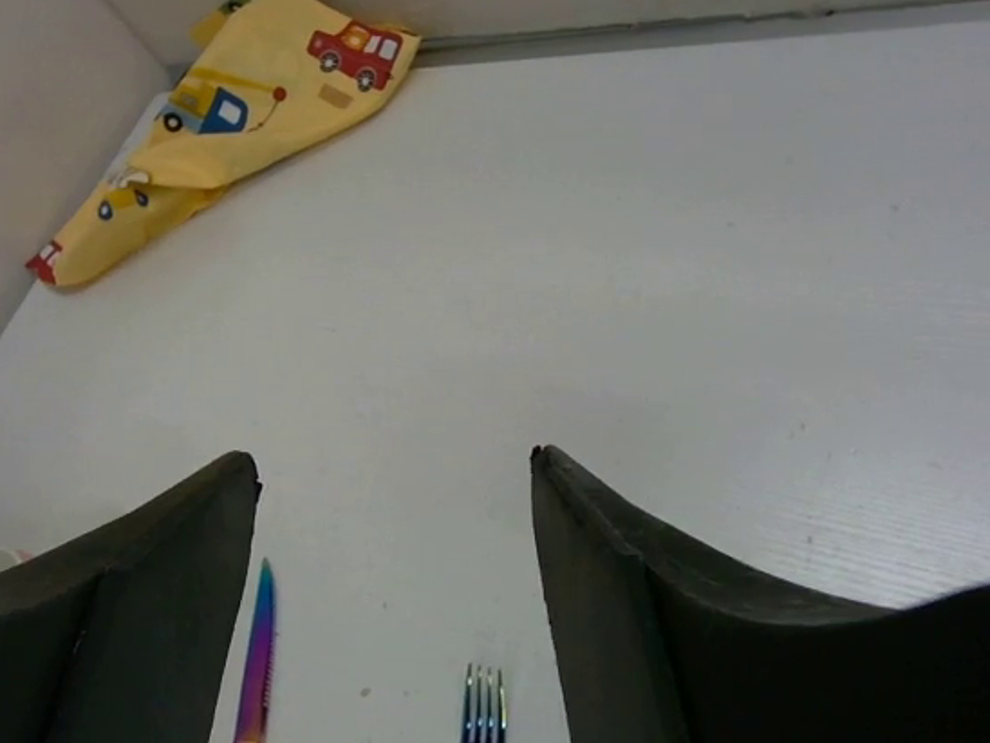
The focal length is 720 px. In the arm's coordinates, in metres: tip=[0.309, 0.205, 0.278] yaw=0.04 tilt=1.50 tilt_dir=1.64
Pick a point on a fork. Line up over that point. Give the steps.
Fork: pixel (483, 707)
Going straight down, the gripper lands at: (622, 692)
Error right in the image ~ -0.069 m
Error up in the image ~ 0.000 m
Image right, in the arm's axes = (cos(yaw), sin(yaw)) = (cos(0.04), sin(0.04)) = (0.999, 0.040)
Image up, in the arm's axes = (-sin(yaw), cos(yaw)) = (-0.040, 0.999)
Move = error right * image right + error up * image up = -0.069 * (0.999, 0.040) + 0.000 * (-0.040, 0.999) = (-0.069, -0.003) m
Target = tip + move = (0.309, 0.205) + (-0.069, -0.003) = (0.240, 0.202) m
Distance to move = sqrt((-0.069)**2 + (-0.003)**2) = 0.069 m
Lined up before moving (within 0.02 m)? 0.069 >= 0.02, so no
